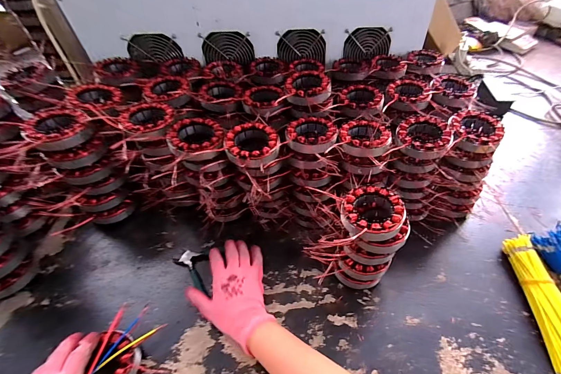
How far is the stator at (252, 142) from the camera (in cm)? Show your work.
Endpoints: (224, 145), (280, 145)
Actual size ≈ 9.3 cm
Size in the image = 280 - 224 = 56 px
Focal length ≈ 270 px
Distance = focal length · actual size / size in the image = 270 · 9.3 / 56 = 44.8 cm
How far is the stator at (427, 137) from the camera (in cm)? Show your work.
Endpoints: (395, 137), (452, 137)
Actual size ≈ 9.7 cm
Size in the image = 452 - 395 = 57 px
Distance = focal length · actual size / size in the image = 270 · 9.7 / 57 = 45.9 cm
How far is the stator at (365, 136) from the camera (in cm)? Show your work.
Endpoints: (339, 138), (392, 138)
Actual size ≈ 9.0 cm
Size in the image = 392 - 339 = 53 px
Distance = focal length · actual size / size in the image = 270 · 9.0 / 53 = 45.8 cm
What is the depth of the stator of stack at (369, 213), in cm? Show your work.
Endpoints: (340, 213), (406, 213)
Actual size ≈ 9.5 cm
Size in the image = 406 - 340 = 66 px
Distance = focal length · actual size / size in the image = 270 · 9.5 / 66 = 38.9 cm
